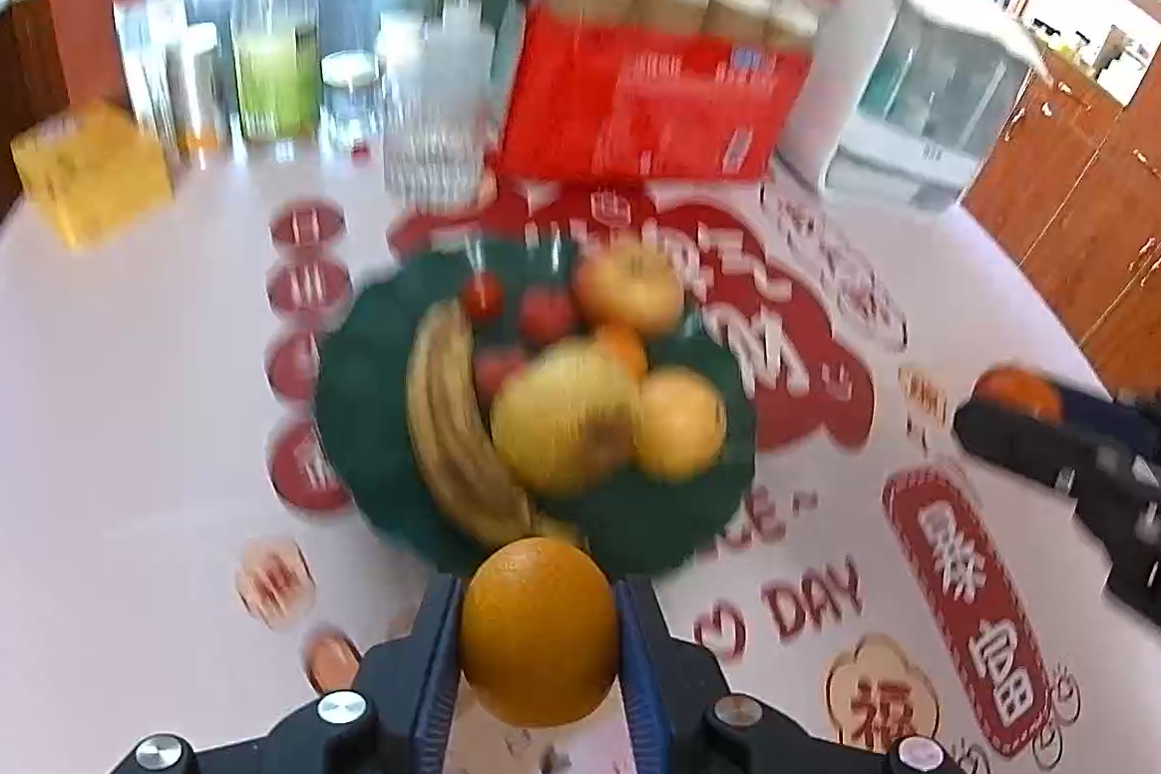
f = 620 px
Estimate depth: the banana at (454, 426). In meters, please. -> It's 0.283 m away.
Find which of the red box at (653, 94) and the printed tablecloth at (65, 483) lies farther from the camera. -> Looks like the red box.
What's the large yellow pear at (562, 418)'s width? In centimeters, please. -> Around 6.9 cm across.
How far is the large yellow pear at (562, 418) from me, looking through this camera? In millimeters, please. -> The large yellow pear at (562, 418) sits about 259 mm away.
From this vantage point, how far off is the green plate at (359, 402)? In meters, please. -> Looks like 0.306 m.
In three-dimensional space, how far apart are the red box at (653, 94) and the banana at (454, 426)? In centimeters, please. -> Somewhere around 32.2 cm.
